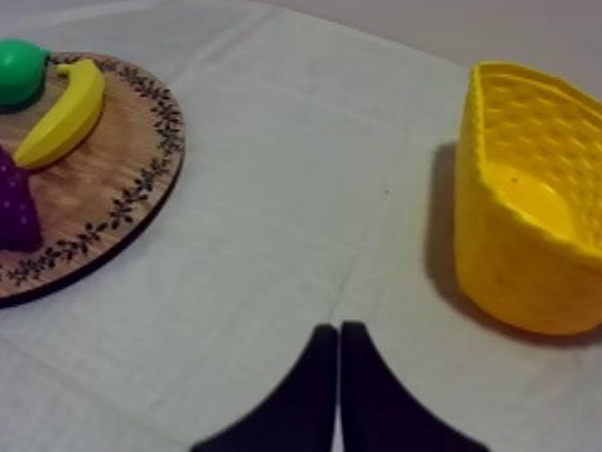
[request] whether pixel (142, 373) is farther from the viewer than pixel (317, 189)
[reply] nope
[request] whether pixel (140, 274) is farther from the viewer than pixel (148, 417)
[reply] yep
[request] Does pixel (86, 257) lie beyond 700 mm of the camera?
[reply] nope
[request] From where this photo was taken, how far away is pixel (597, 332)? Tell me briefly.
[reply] 320 mm.
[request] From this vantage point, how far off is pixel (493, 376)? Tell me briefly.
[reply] Looks like 286 mm.
